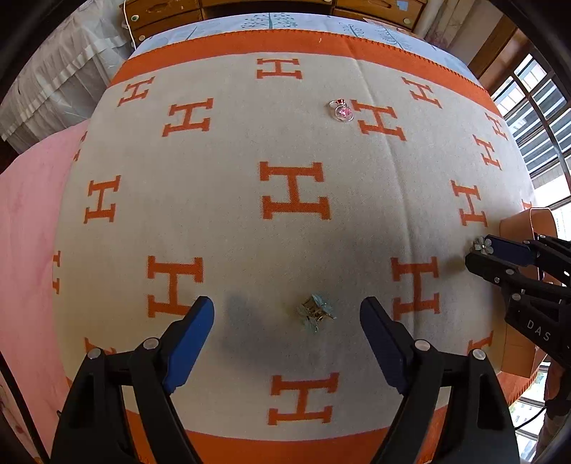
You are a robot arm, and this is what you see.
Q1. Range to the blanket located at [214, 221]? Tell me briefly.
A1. Depth: 14.2 centimetres.

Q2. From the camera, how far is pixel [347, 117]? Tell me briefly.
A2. Depth: 16.2 centimetres.

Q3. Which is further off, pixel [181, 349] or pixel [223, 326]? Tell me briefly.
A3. Pixel [223, 326] is more distant.

